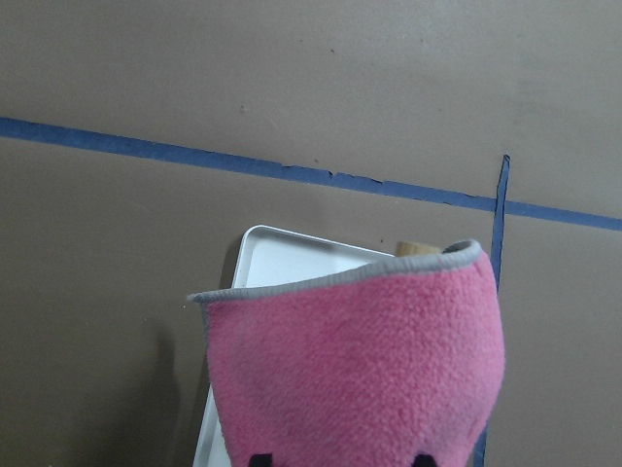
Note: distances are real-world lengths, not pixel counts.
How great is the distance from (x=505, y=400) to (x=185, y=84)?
31.1 cm

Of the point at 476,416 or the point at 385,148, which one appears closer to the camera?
the point at 476,416

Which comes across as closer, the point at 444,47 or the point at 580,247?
the point at 444,47

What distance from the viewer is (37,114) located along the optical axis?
0.235 meters

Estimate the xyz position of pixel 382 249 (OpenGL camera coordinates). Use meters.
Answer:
(0.047, -0.009, -0.302)

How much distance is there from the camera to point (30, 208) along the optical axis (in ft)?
0.767

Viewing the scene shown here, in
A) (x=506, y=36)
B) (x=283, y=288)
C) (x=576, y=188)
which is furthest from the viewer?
(x=576, y=188)

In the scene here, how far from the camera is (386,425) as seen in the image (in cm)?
13.9

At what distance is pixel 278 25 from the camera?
0.914 ft

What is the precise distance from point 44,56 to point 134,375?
0.579 ft

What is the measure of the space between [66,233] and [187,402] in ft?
0.375

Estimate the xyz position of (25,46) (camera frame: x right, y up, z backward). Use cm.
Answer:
(-14.8, 9.9, -23.3)

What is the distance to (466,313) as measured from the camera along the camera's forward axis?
0.150 m

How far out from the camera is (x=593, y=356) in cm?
36.5

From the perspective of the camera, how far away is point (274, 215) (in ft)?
0.909

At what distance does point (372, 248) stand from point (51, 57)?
0.214 metres

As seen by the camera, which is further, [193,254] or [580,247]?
[580,247]

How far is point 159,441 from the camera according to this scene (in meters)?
0.254

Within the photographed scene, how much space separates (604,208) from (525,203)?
84mm

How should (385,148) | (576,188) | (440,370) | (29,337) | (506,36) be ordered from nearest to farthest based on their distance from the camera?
(440,370), (29,337), (385,148), (506,36), (576,188)

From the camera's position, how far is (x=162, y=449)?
25.4cm

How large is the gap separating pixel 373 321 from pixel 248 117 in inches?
6.69

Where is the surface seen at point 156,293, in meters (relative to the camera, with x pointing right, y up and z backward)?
(-0.087, -0.032, -0.254)
